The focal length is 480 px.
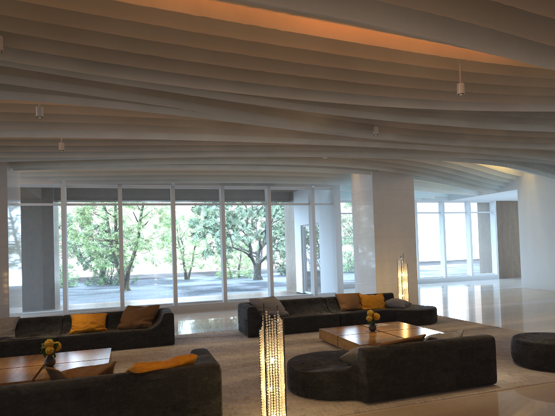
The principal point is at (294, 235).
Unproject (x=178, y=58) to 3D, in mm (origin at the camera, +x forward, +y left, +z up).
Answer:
(5010, 1210, 1851)

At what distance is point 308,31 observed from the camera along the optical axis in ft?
16.7

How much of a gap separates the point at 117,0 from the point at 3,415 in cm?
366

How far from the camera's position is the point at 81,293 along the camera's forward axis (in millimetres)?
12601

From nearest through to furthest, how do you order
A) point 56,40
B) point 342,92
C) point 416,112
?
point 56,40 → point 342,92 → point 416,112

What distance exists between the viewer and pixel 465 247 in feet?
69.7

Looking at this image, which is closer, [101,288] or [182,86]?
[182,86]

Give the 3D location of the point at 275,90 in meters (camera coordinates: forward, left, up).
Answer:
(5.84, 0.23, 1.77)

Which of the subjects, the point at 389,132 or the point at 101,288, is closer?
the point at 389,132

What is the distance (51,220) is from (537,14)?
11.7 m

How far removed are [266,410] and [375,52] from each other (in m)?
4.12

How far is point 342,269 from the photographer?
14812 millimetres

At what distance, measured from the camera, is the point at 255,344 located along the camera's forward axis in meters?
8.31

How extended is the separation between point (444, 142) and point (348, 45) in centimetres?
405

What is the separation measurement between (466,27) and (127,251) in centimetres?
1073

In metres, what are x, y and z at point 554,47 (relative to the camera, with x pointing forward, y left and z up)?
(5.24, -2.83, 2.05)

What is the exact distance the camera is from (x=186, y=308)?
13.2 meters

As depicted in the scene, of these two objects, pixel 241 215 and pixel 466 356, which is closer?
pixel 466 356

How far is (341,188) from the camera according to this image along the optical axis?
15826mm

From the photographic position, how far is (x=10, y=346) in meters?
7.68

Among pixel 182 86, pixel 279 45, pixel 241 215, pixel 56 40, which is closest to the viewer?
pixel 56 40

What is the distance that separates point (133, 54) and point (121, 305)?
357 inches

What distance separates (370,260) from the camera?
500 inches
